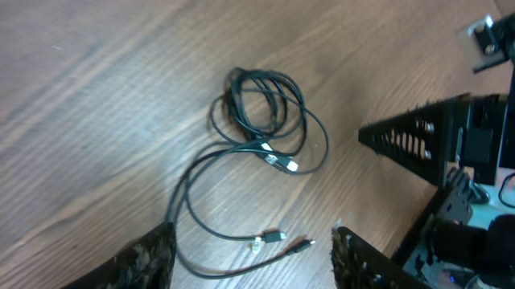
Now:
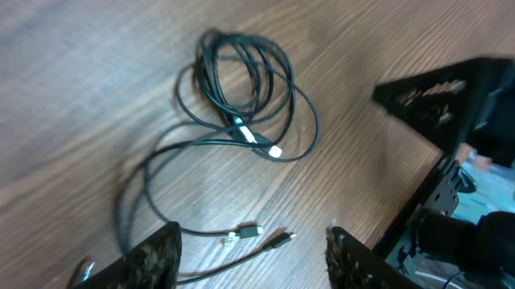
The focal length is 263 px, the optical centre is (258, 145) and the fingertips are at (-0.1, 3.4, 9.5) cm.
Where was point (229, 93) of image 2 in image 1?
[252, 117]
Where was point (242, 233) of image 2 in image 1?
[267, 238]
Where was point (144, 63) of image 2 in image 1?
[185, 96]
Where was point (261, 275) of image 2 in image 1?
[286, 279]
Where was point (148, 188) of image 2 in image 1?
[188, 195]
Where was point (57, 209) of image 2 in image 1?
[119, 213]
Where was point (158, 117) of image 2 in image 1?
[195, 139]
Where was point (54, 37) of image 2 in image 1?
[120, 80]
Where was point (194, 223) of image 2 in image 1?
[225, 228]
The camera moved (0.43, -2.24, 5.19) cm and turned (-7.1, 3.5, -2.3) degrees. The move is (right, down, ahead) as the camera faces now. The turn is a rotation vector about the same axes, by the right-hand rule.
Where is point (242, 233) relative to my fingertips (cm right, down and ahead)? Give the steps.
Same point in image 1: (267, 238)
Lens distortion: small
With the camera's turn undone = (267, 238) rotated by (7.1, -3.5, 2.3) degrees = (248, 203)
Disparity in y = 203 - 233 = -30 px
Pixels from centre = 203 - 145 = 58 px
Depth = (focal length * move down - pixels from centre * move ahead) / disparity = (263 * (-2.24) - 58 * 5.19) / (-30) = (-589.12 - 301.02) / (-30) = -890.14 / (-30) = 29.7 cm
Right of the camera = (x - centre x) * depth / focal length = (242 - 258) * 29.7 / 263 = -1.8 cm
Down from the camera = (y - centre y) * depth / focal length = (233 - 145) * 29.7 / 263 = 9.9 cm
Offset = (right, down, depth) - fingertips = (-1.8, 9.9, 29.7) - (-0.1, 3.4, 9.5) = (-1.7, 6.5, 20.2) cm
If I closed now, would that point be between the fingertips? no
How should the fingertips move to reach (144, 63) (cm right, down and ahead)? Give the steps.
Same point in image 1: (185, 96)
Lens distortion: small
With the camera's turn undone = (185, 96) rotated by (7.1, -3.5, 2.3) degrees = (167, 57)
Disparity in x = 167 - 144 = 23 px
Pixels from centre = 167 - 258 = -91 px
Depth = (focal length * move right - pixels from centre * move ahead) / disparity = (263 * 0.43 - (-91) * 5.19) / 23 = (113.09 - (-472.29)) / 23 = 585.38 / 23 = 25.5 cm
Right of the camera = (x - centre x) * depth / focal length = (144 - 258) * 25.5 / 263 = -11.1 cm
Down from the camera = (y - centre y) * depth / focal length = (63 - 145) * 25.5 / 263 = -8.0 cm
Offset = (right, down, depth) - fingertips = (-11.1, -8.0, 25.5) - (-0.1, 3.4, 9.5) = (-11.0, -11.4, 16.0) cm
If I closed now, would that point be between the fingertips? no
